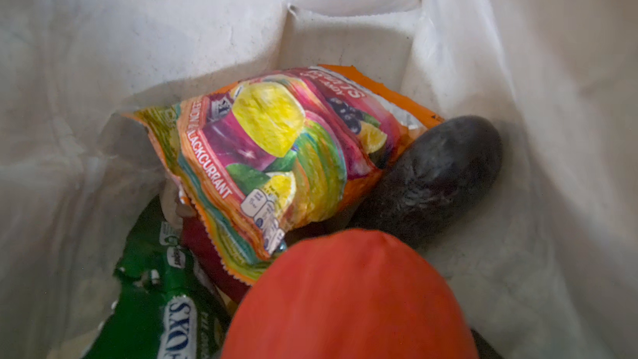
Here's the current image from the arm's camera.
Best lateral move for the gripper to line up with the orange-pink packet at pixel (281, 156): left.
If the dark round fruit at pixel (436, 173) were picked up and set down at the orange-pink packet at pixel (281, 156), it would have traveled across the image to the left.
